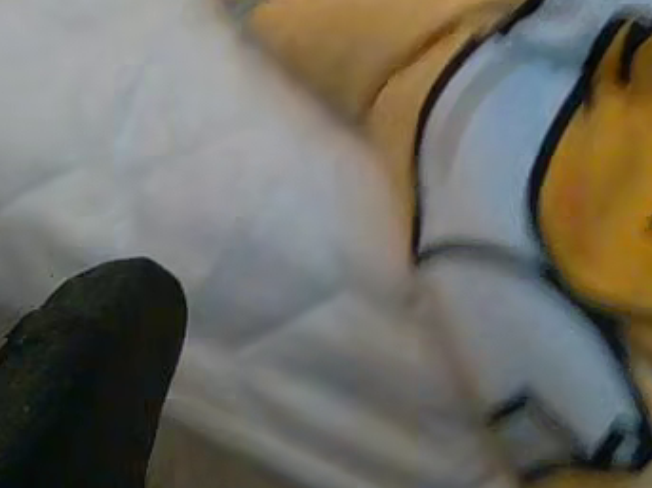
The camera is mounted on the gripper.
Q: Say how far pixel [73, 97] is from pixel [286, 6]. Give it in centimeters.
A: 13.3
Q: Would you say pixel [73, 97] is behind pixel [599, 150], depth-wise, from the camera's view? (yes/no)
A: yes
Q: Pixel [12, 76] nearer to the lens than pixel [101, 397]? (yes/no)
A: no
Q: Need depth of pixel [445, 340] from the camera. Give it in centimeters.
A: 28.9
